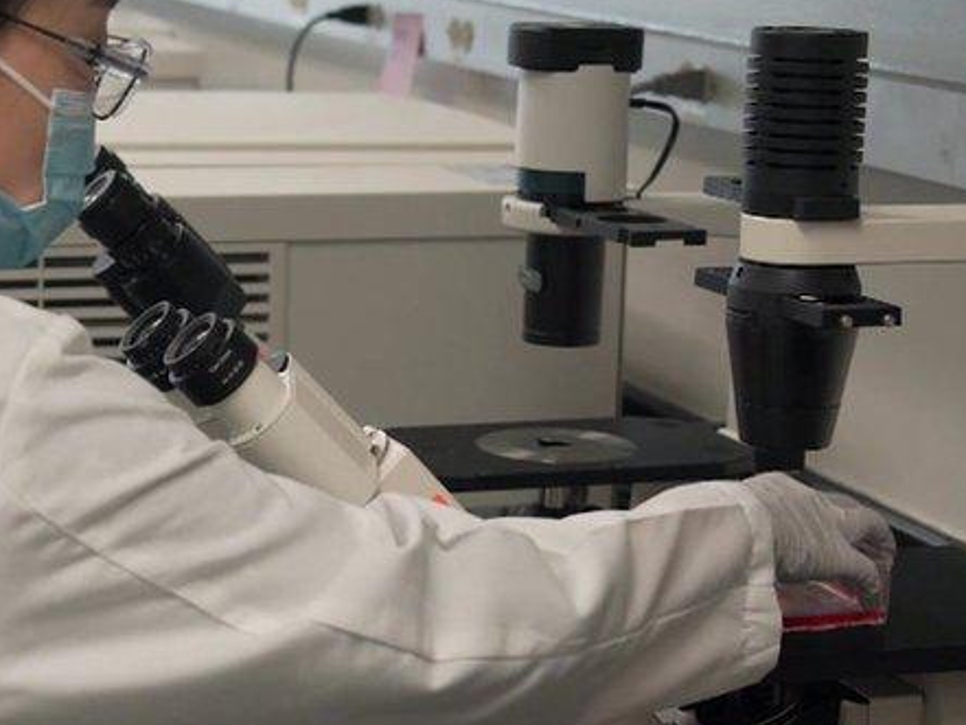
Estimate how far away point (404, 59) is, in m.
2.805
